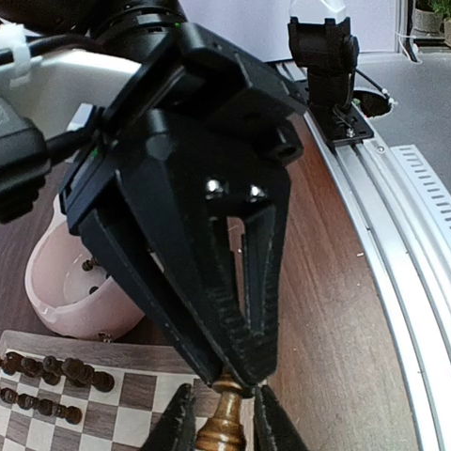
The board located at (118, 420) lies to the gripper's left.
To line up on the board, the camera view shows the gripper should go down.
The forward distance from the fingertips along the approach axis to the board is 6.8 cm.
